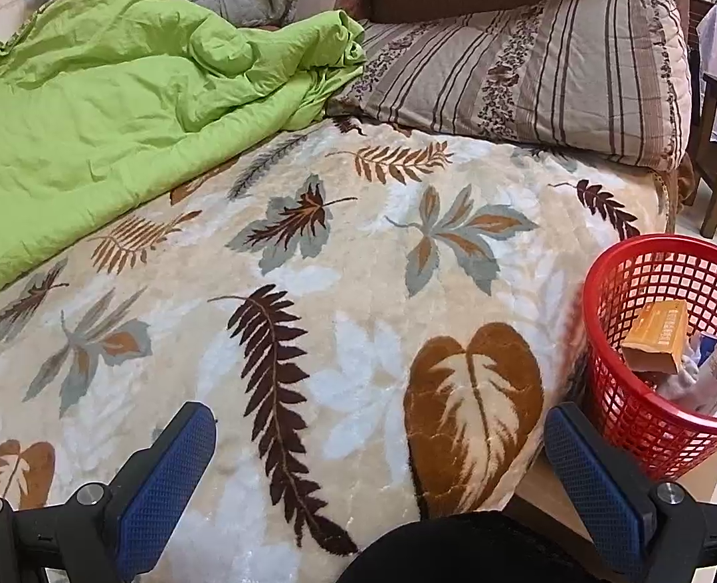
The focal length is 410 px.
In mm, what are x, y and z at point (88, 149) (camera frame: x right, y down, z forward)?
(-448, -231, 537)

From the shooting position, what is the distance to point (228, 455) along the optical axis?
230mm

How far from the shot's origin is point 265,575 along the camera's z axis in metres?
0.179

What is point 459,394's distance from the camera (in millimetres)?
252

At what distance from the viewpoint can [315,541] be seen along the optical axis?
0.193 meters

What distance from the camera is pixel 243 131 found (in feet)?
2.012

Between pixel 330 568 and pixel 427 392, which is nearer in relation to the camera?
pixel 330 568

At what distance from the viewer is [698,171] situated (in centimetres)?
95.9

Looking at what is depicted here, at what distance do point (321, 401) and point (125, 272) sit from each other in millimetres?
307

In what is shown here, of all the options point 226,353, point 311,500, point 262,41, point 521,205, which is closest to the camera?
point 311,500

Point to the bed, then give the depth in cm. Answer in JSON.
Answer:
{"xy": [250, 313], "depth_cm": 33.4}

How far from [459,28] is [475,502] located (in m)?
0.792

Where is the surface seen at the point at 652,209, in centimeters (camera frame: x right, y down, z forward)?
(36.1, -10.2, 40.2)

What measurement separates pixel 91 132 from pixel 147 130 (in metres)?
0.105

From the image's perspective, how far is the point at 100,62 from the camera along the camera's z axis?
1.907ft

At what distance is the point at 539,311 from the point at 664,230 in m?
0.334

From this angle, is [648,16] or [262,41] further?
[262,41]

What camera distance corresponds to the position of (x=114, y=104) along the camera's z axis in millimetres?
572
